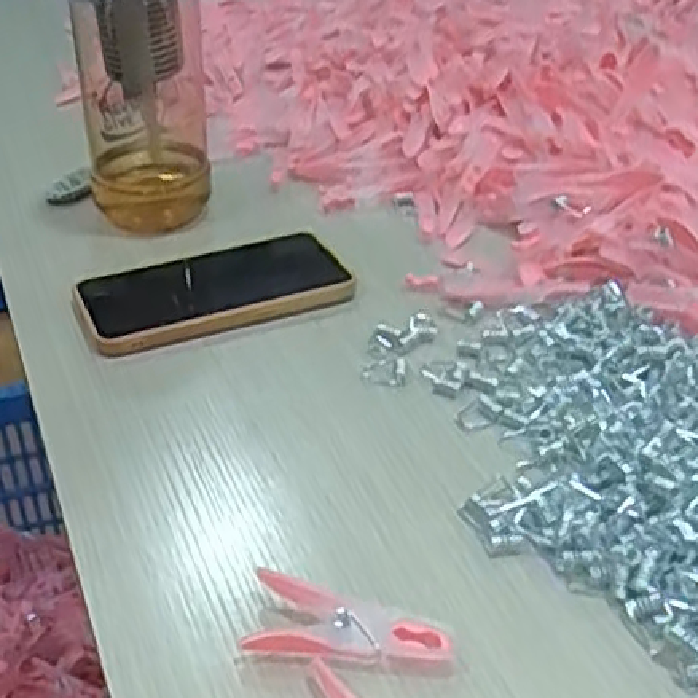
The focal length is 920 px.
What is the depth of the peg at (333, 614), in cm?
34.7
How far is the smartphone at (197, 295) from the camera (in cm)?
54.9
